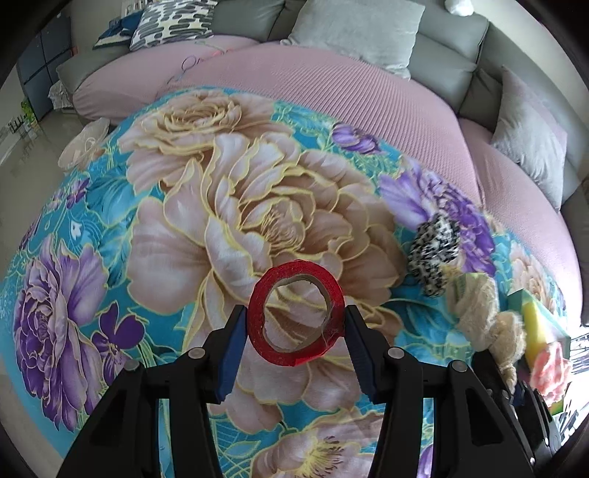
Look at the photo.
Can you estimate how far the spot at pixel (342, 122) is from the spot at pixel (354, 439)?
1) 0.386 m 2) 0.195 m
1) 0.386 m
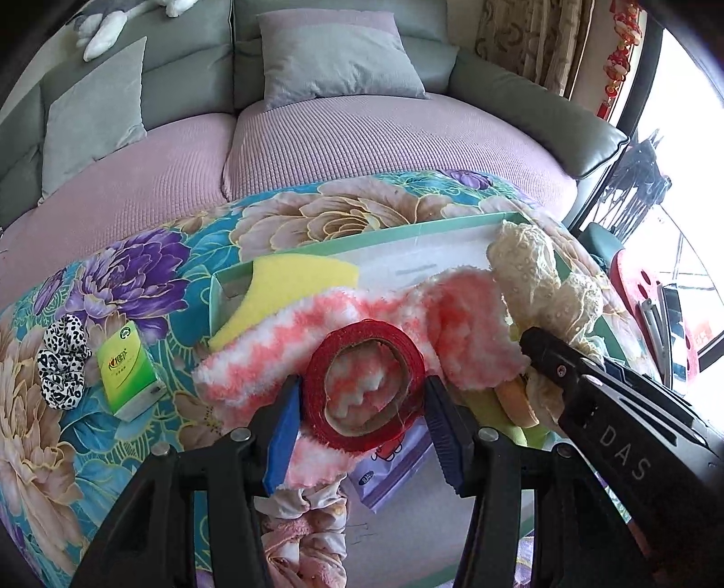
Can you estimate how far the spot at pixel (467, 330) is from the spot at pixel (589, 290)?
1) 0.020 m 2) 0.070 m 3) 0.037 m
2) 0.070 m
